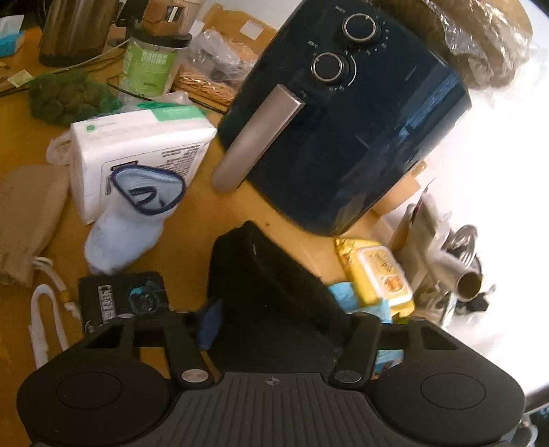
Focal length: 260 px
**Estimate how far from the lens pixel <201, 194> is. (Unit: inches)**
Estimated at 11.7 inches.

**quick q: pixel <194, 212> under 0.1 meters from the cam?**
No

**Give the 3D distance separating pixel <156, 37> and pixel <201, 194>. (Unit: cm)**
approx 24.0 centimeters

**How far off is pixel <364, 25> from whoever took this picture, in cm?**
18.0 centimeters, roughly.

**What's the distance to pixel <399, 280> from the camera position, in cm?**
The camera is 32.8 centimeters from pixel <399, 280>.

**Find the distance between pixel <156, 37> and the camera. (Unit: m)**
It's about 0.263 meters away.

